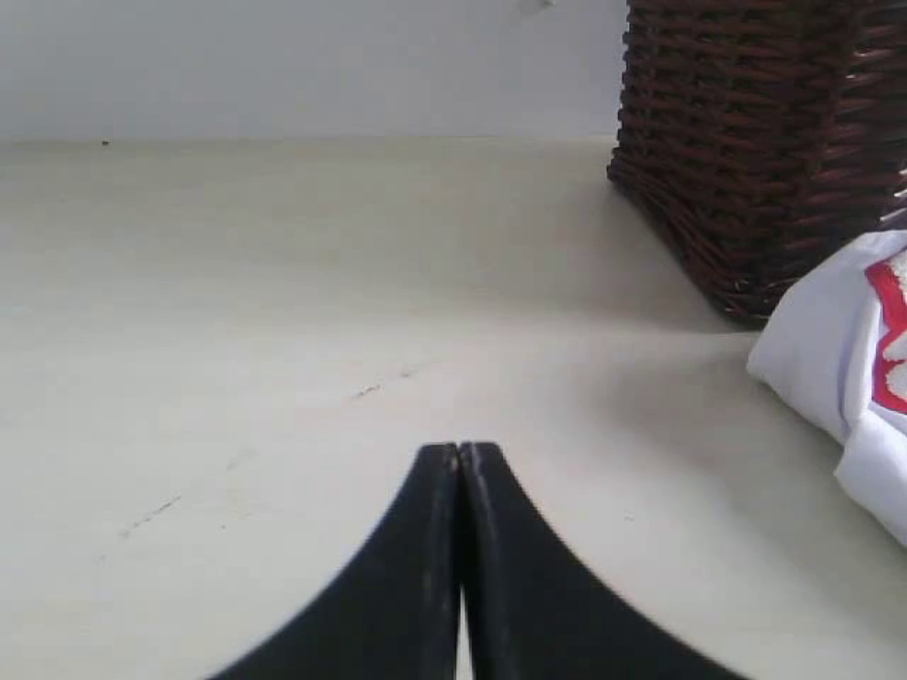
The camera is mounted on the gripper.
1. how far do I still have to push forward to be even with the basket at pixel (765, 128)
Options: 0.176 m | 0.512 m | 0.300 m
0.300 m
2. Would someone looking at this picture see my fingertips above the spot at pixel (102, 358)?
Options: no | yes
no
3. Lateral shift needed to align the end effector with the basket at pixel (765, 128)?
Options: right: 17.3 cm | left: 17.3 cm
right: 17.3 cm
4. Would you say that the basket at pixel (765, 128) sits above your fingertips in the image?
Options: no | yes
yes
